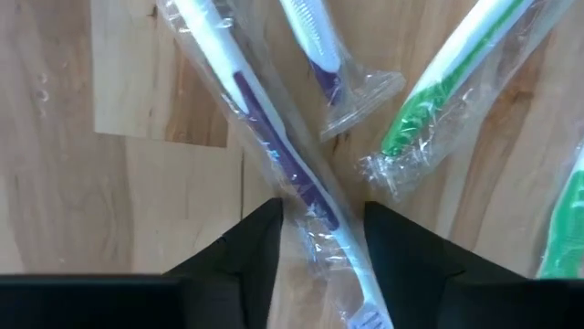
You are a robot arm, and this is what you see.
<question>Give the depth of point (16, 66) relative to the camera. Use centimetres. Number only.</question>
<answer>8.3</answer>
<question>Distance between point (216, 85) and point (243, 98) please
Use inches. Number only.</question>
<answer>0.3</answer>
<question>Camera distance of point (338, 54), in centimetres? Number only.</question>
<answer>8.5</answer>
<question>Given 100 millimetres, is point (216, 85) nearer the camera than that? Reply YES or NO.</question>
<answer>YES.</answer>
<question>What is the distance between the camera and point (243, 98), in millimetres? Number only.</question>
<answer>87</answer>
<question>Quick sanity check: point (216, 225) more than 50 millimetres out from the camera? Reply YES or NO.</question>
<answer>YES.</answer>
